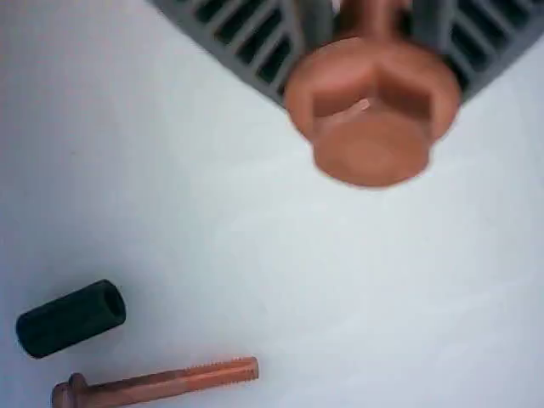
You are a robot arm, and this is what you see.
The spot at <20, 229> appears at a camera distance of 32 cm.
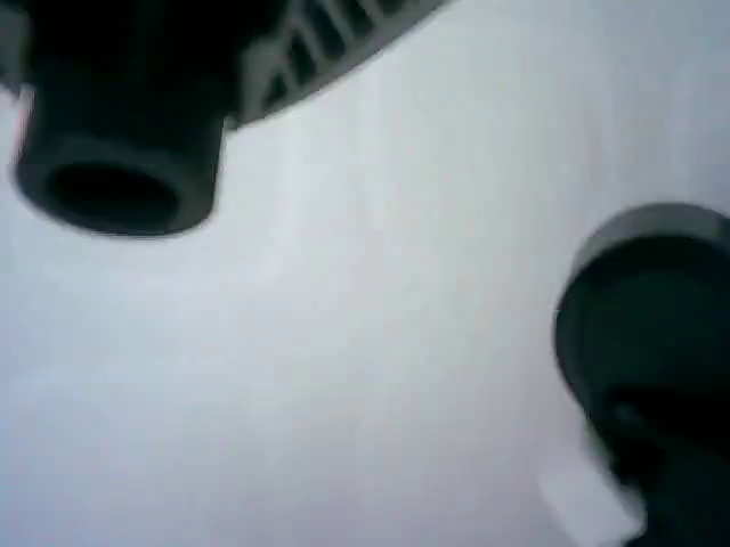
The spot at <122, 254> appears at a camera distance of 23 cm.
